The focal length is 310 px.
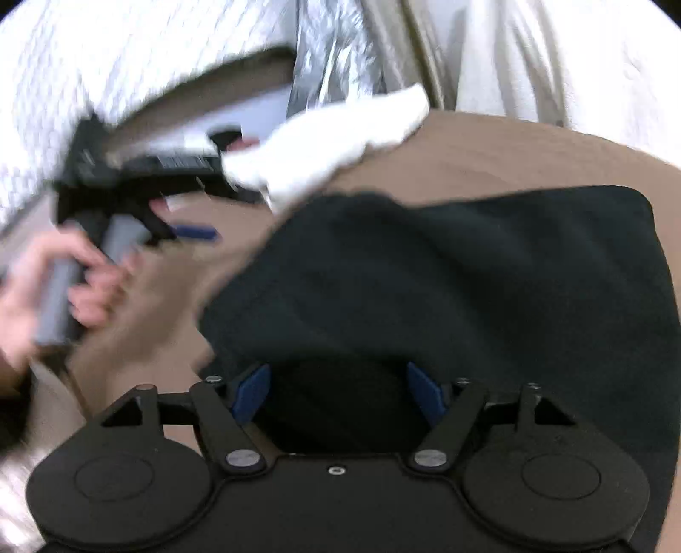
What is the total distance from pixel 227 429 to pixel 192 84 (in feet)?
3.69

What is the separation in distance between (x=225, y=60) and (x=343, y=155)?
0.70 meters

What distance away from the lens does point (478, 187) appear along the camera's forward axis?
34.3 centimetres

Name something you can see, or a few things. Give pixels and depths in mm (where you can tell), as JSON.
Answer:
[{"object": "folded garment", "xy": [447, 289]}, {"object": "table", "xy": [489, 145], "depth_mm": 429}, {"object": "folded towel", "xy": [331, 141], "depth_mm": 482}]

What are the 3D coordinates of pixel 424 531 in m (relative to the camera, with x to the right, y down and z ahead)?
(0.014, 0.038, 0.040)

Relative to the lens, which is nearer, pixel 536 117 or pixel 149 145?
pixel 536 117

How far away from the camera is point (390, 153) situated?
49.8 centimetres

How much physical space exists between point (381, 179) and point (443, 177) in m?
0.09

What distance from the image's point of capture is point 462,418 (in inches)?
2.91

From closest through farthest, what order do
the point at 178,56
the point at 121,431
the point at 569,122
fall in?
the point at 121,431, the point at 569,122, the point at 178,56

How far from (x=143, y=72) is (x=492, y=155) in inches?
38.75

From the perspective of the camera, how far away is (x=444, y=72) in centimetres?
109.7

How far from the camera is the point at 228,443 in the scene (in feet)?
0.21

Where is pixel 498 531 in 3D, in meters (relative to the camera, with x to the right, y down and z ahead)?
(0.027, 0.039, 0.038)

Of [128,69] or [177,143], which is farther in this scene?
[177,143]

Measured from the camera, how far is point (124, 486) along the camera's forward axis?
43 mm

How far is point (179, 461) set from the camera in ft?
0.17

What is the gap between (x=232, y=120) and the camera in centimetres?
100.5
